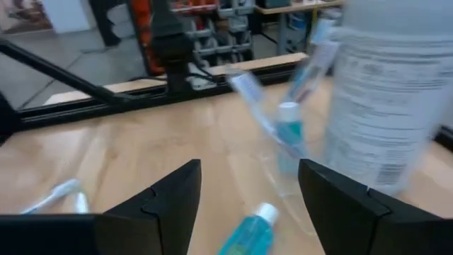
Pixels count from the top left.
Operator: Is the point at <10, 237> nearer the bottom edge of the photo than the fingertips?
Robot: yes
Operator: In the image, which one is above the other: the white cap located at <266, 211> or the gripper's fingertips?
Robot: the gripper's fingertips
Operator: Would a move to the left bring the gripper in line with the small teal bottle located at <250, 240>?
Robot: no
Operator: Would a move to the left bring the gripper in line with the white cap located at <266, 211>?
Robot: no
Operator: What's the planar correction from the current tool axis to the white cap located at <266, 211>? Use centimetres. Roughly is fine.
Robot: 3 centimetres right / 12 centimetres down
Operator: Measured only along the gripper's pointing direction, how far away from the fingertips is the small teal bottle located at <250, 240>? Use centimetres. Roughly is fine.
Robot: 7 centimetres
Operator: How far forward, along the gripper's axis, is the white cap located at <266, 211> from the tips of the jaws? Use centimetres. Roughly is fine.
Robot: 10 centimetres
